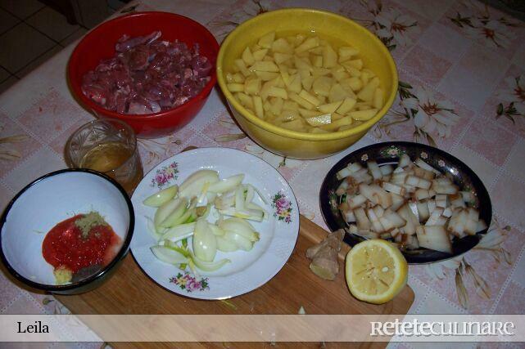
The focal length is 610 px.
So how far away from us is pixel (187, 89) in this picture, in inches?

32.0 in

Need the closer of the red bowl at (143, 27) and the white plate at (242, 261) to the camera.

The white plate

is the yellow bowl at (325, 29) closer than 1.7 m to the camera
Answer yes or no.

Yes

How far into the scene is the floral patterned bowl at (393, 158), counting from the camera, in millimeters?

812 mm

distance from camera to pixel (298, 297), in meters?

0.723 m

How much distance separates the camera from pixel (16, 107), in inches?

33.7 in

